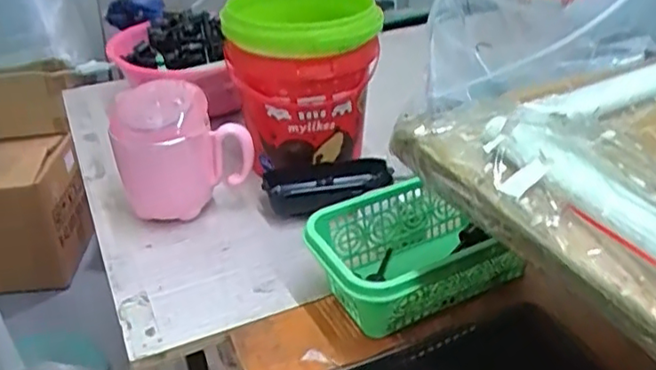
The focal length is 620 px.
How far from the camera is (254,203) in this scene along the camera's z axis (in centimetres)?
53.6

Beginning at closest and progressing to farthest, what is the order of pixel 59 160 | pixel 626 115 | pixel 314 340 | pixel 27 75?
1. pixel 626 115
2. pixel 314 340
3. pixel 27 75
4. pixel 59 160

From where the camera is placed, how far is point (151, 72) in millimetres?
596

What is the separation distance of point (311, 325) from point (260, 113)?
195 millimetres

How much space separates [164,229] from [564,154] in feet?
1.076

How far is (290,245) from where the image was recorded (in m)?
0.493

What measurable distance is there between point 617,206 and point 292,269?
0.256 metres

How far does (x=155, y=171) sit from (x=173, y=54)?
0.178 m

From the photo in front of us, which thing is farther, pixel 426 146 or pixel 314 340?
pixel 314 340

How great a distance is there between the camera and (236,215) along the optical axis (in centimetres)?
53.3

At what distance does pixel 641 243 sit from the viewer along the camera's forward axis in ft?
0.821

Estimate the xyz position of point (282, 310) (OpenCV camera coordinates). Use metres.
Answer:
(-0.032, 0.087, 0.429)

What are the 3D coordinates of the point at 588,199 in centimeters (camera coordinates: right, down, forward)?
(11.6, 0.7, 27.5)

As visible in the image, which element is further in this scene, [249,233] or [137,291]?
[249,233]

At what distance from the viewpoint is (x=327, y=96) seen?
0.510 m

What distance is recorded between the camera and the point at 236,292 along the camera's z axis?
17.52 inches

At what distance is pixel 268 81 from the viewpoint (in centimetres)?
51.2

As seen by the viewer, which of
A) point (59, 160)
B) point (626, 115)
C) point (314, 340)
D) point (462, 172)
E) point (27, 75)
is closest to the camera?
point (462, 172)

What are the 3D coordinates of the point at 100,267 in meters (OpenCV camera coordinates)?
(-0.558, 0.201, 1.514)

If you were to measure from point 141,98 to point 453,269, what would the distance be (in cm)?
28.4

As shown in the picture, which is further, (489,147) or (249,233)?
(249,233)

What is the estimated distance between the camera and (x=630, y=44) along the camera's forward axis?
0.454m

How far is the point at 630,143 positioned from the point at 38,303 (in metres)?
1.523
